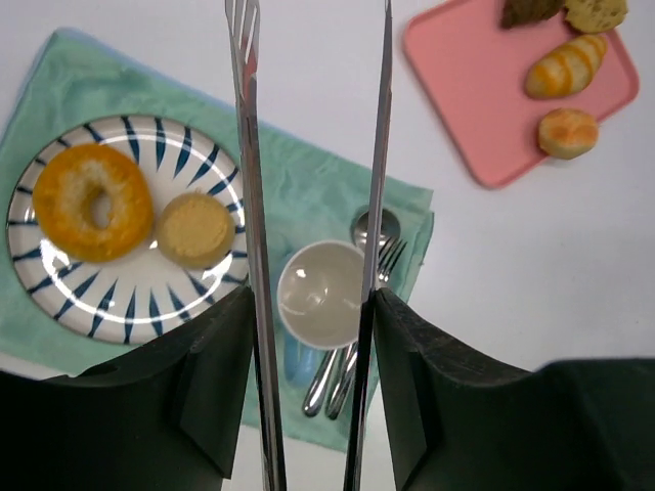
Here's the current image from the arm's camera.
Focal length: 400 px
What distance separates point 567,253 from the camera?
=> roughly 495 millimeters
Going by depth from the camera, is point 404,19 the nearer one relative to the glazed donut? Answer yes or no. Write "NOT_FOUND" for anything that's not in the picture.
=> no
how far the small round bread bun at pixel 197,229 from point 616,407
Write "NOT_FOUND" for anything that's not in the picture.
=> roughly 332 millimeters
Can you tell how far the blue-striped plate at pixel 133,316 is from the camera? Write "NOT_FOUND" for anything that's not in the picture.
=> roughly 348 millimeters
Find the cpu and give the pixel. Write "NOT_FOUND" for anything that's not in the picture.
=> NOT_FOUND
